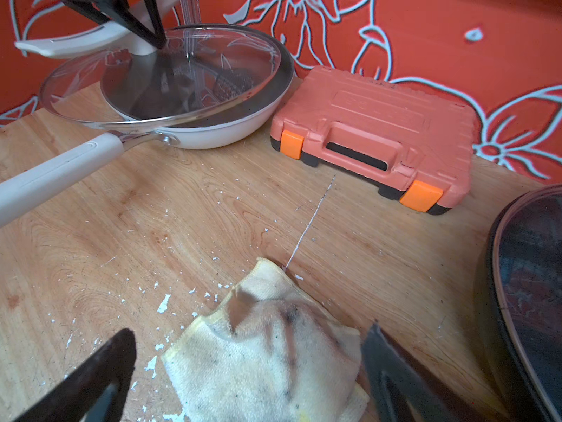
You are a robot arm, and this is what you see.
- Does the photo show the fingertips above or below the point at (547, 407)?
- Above.
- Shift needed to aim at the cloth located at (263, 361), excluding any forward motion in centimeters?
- Right by 1.1cm and down by 13.4cm.
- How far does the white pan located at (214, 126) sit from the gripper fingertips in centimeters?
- About 26.7cm.
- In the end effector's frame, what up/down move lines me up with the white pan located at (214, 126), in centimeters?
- Up by 3.6cm.
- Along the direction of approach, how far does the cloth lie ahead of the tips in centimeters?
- About 7.5cm.
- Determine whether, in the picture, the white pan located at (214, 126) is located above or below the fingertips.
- Above.
